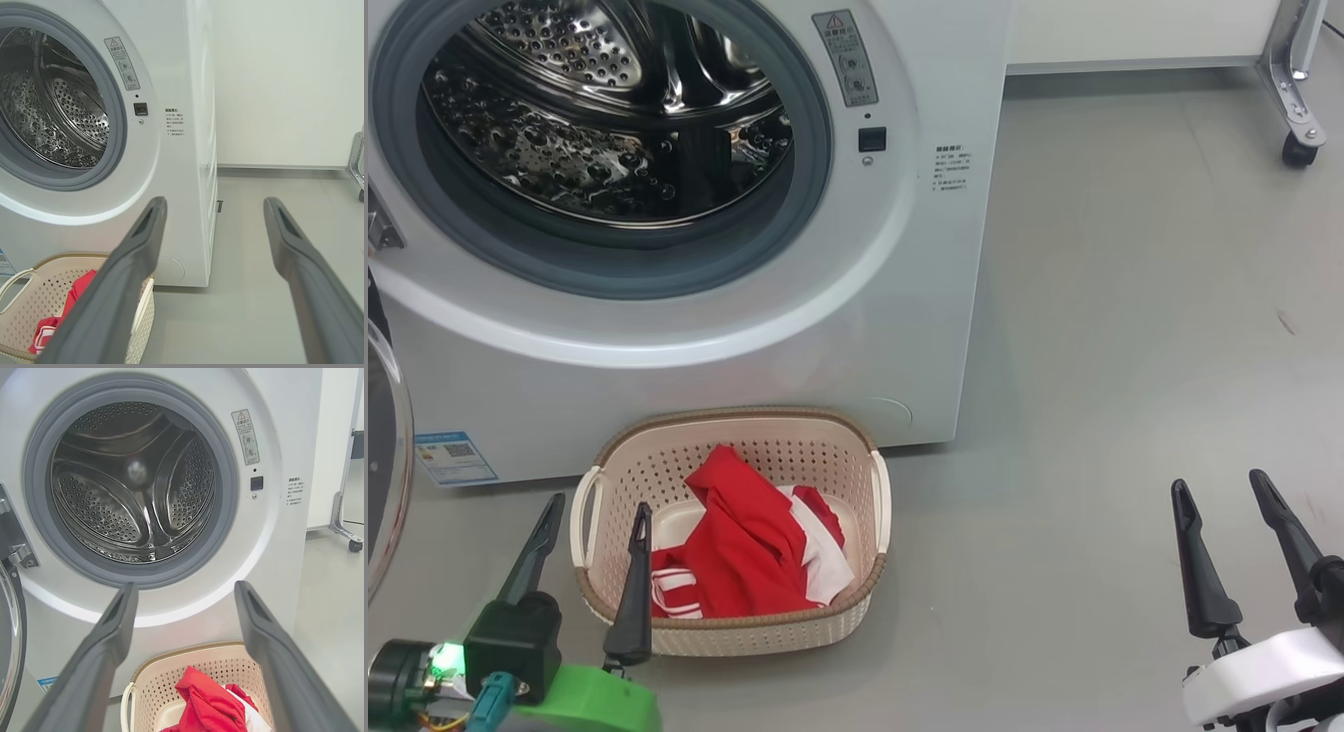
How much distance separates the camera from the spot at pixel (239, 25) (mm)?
about 787mm
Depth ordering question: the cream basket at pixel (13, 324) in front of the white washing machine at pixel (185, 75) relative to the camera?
nope
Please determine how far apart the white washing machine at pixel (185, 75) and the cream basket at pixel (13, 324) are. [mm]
about 541mm
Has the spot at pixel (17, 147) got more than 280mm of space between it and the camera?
yep
